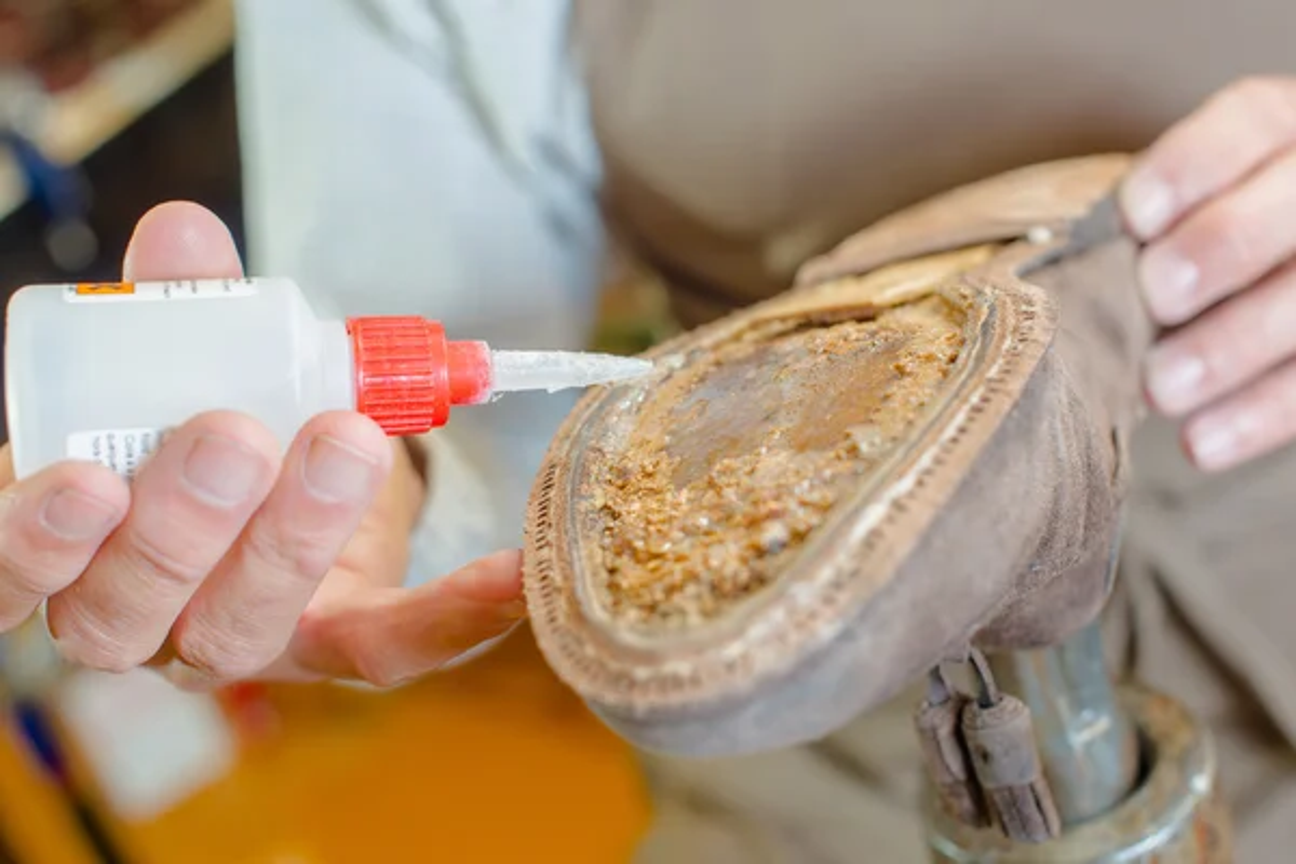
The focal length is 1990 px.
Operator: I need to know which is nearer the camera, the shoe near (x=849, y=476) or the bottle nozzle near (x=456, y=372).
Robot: the shoe
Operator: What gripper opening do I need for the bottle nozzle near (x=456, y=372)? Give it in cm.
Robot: ~2.2 centimetres
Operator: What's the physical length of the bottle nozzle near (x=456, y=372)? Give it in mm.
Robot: ~65 millimetres
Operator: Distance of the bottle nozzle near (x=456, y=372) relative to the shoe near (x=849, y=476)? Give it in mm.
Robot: ~105 millimetres
